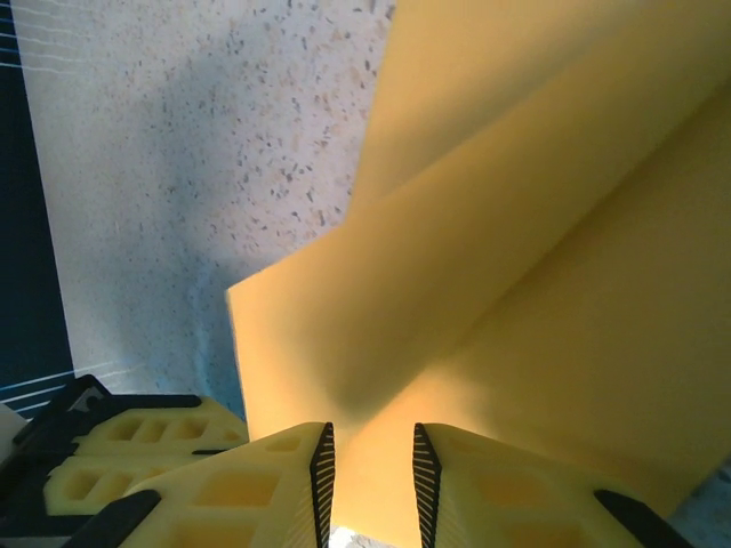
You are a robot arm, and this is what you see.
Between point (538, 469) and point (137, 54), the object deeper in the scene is point (137, 54).
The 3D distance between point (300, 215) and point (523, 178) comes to 0.078m.
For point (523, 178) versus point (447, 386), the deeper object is point (447, 386).
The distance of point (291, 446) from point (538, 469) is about 0.041m.
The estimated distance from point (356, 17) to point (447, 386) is 0.092m.
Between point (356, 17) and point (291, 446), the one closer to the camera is point (291, 446).
